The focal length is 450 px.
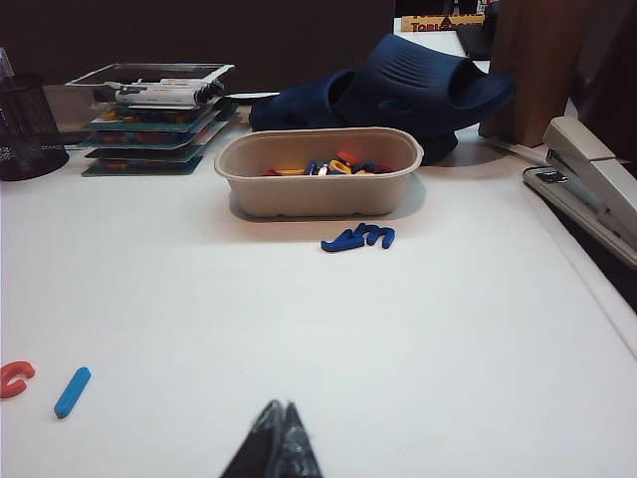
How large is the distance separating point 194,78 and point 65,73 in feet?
0.791

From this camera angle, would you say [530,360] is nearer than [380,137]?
Yes

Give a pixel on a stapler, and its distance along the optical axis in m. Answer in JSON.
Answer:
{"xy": [586, 183], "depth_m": 0.380}

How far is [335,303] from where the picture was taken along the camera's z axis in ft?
1.053

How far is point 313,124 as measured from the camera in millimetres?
530

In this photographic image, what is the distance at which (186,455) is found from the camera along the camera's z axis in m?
0.231

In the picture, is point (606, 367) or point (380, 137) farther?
point (380, 137)

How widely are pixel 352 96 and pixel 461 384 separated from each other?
338 millimetres

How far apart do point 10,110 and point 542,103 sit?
0.582 metres

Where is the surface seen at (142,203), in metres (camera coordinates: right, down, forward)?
(-0.184, -0.034, 0.461)

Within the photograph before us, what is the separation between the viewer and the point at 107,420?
251 mm

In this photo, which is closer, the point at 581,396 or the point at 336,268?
the point at 581,396

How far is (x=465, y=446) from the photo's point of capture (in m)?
0.228

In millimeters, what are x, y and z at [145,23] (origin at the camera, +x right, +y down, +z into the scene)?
(-246, -296, 628)

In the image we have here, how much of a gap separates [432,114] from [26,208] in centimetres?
42.4

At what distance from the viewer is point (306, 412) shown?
24.9 centimetres

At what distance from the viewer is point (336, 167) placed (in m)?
0.445

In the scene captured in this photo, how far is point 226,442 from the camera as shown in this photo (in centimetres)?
23.7
